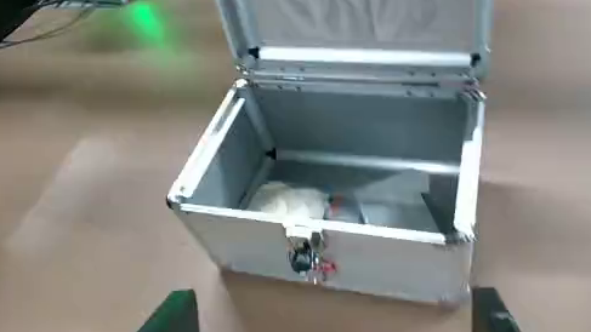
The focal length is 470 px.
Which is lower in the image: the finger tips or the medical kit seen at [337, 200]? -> The finger tips are lower in the image.
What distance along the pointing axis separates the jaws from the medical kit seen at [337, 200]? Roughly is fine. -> 34 cm more.
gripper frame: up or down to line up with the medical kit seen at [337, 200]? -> The gripper should go down.
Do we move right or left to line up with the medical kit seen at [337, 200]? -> Left.
